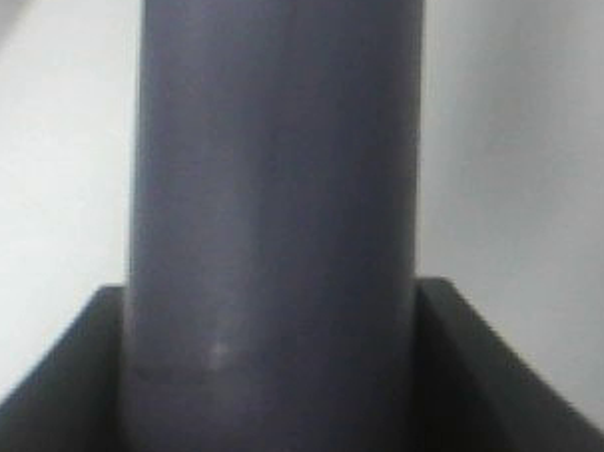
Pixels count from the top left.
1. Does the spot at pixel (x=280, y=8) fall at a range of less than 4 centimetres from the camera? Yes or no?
No.
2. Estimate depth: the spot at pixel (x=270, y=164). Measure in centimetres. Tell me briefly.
Looking through the camera, the spot at pixel (x=270, y=164) is about 9 centimetres away.
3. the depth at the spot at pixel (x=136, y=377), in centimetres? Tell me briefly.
The spot at pixel (x=136, y=377) has a depth from the camera of 9 centimetres.
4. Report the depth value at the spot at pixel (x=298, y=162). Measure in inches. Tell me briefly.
In camera coordinates, the spot at pixel (x=298, y=162) has a depth of 3 inches.
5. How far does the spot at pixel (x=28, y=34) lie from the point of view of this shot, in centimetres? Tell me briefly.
The spot at pixel (x=28, y=34) lies at roughly 35 centimetres from the camera.
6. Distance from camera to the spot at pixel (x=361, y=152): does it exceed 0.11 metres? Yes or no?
No.
